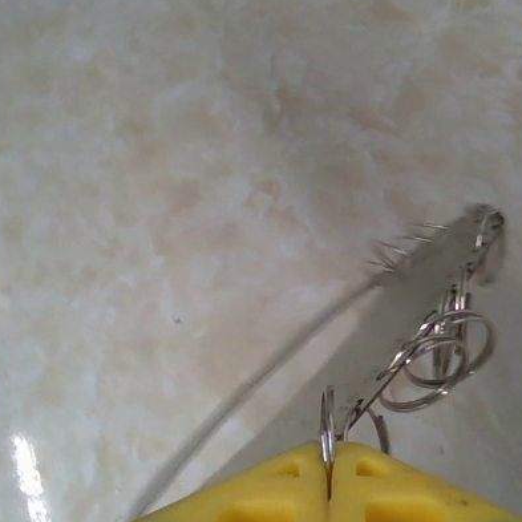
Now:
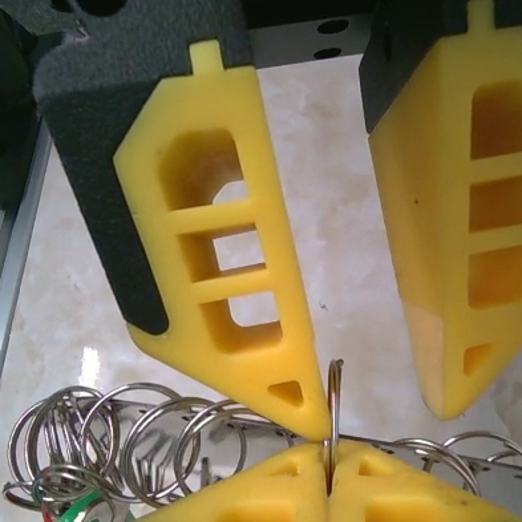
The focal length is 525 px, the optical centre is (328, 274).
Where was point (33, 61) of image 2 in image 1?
out of view
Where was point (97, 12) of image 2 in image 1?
moved
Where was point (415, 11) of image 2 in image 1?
moved
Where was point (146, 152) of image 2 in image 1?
moved
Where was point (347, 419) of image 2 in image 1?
[227, 423]
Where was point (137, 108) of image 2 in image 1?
moved
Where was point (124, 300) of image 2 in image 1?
moved
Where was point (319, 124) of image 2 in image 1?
[133, 141]
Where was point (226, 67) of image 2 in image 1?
moved
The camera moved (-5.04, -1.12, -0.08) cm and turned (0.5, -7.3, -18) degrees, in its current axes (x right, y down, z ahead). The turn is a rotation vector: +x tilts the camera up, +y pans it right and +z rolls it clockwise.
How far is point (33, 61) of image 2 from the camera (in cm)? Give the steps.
In image 1: out of view, so can't triangulate
Estimated depth ≈ 38.5 cm
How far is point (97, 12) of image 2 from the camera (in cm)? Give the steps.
In image 1: it moved, so can't triangulate
Estimated depth ≈ 6.3 cm
